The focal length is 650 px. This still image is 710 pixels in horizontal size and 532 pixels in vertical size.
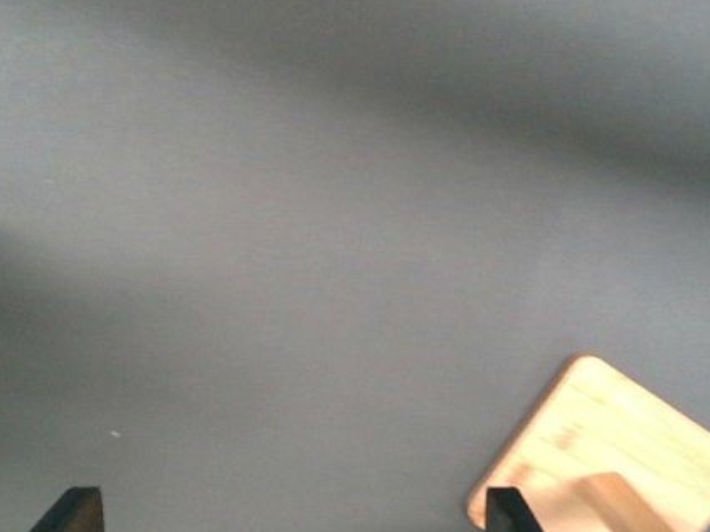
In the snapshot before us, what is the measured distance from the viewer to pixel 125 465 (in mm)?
516

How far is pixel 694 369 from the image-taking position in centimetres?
51.8

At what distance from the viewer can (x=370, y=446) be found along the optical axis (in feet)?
1.70

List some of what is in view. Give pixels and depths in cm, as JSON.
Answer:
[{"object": "wooden rack", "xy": [614, 462], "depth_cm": 51.4}]

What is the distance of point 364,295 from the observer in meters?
0.51

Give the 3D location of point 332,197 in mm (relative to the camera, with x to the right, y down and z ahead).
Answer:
(-18, -52, 504)

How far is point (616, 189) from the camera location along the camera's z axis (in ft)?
1.67

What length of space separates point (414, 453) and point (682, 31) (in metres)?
0.38

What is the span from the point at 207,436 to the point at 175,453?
3.0cm

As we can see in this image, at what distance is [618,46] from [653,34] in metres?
0.03

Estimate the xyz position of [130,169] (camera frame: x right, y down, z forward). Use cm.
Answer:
(-17.5, -7.5, 50.0)

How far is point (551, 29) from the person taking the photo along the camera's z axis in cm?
49.9

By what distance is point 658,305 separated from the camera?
0.51 metres

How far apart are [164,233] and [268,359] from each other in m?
0.13

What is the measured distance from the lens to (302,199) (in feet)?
1.65
